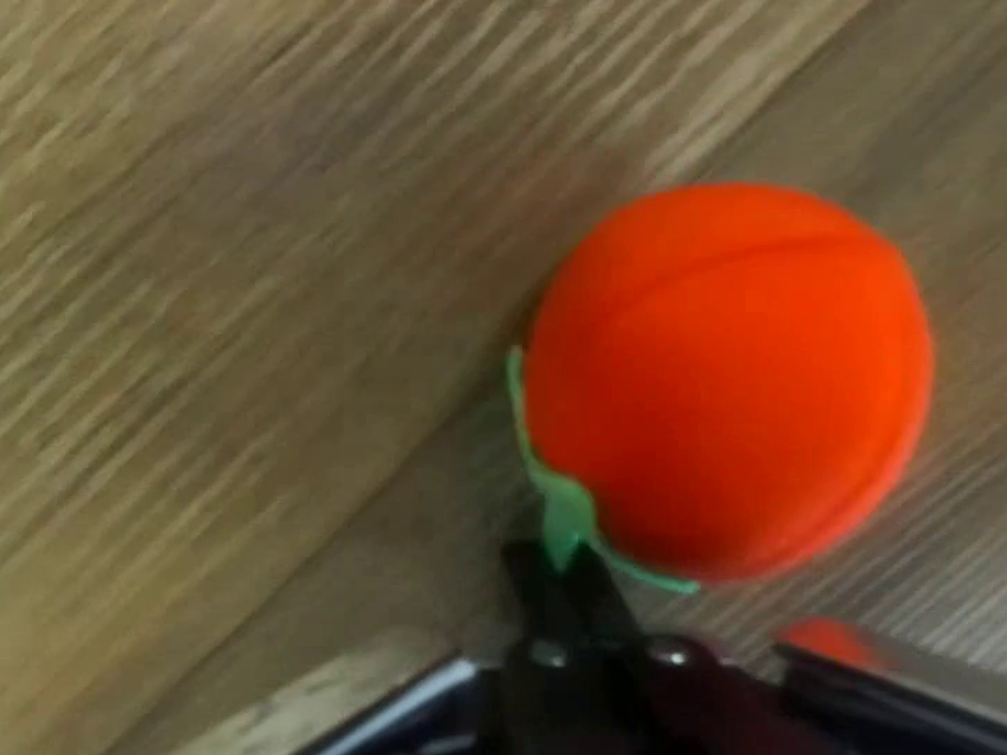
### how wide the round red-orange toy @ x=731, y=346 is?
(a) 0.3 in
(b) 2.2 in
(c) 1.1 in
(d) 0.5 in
b

